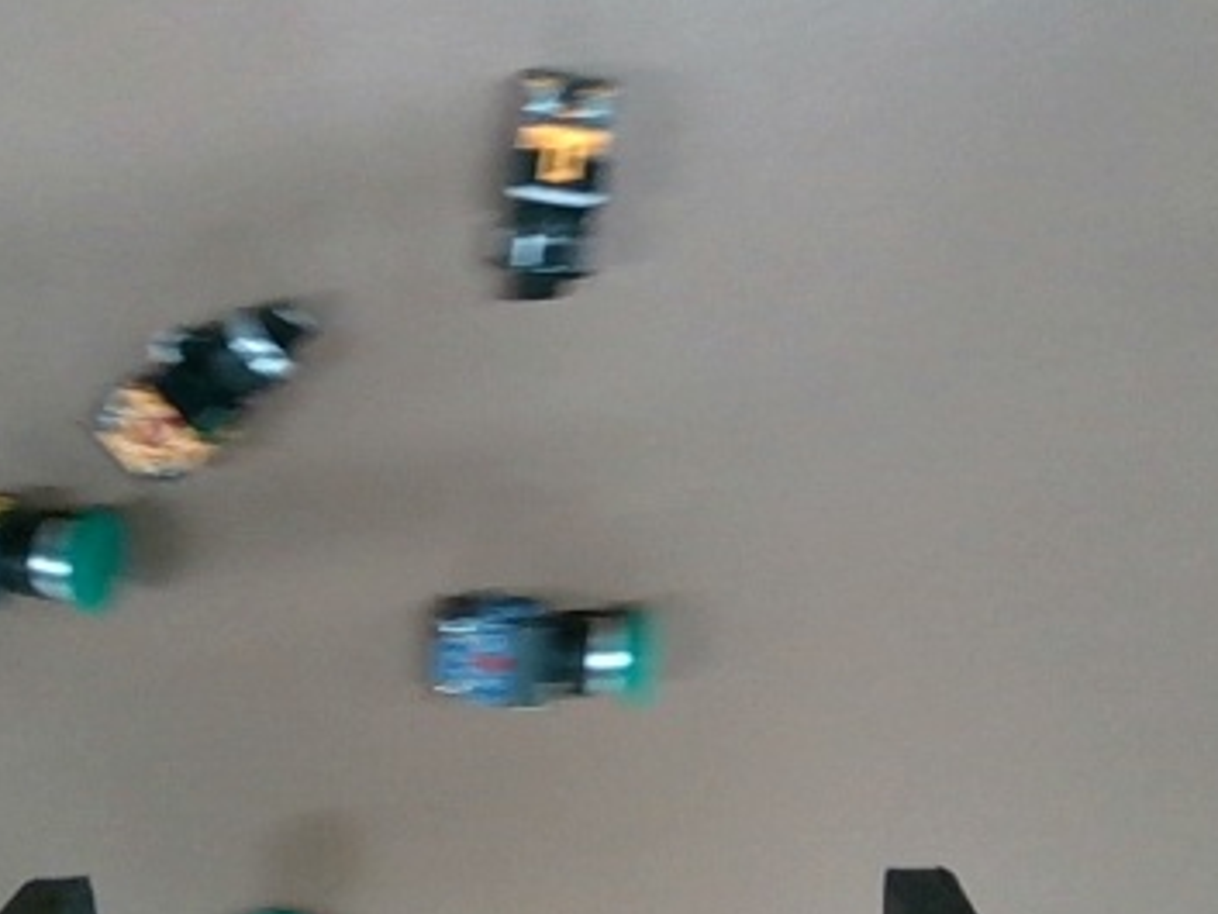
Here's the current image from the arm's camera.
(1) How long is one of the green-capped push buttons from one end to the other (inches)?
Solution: 3.3 in
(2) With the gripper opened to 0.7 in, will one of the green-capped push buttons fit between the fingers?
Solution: no
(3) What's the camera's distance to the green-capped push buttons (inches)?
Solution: 19.3 in
